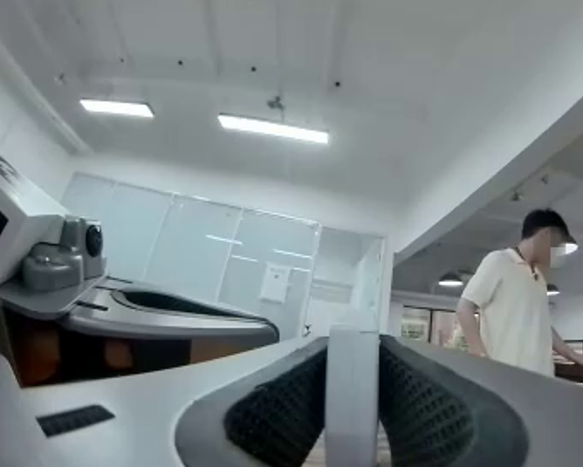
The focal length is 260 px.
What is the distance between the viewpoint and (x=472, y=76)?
1842 mm

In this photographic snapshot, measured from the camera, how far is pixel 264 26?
247.5cm

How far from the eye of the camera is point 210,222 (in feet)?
12.619

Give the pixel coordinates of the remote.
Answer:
[352,406]

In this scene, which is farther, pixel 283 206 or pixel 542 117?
pixel 283 206

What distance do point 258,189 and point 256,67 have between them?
1709 millimetres

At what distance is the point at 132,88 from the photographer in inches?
148.28

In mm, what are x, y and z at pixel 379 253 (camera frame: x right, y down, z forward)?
(1233, 297, 3530)

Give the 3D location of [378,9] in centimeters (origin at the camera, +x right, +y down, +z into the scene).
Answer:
(75.3, -222.9, 193.6)

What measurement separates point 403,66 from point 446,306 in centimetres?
545.8

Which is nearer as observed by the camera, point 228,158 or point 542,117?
point 542,117

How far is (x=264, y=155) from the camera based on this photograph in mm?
4028

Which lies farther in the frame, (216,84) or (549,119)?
(216,84)

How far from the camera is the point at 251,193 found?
389.3 centimetres

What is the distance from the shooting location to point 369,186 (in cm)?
377.2

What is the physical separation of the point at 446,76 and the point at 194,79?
11.083ft

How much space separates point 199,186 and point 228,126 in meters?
1.368

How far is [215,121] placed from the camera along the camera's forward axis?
156.46 inches
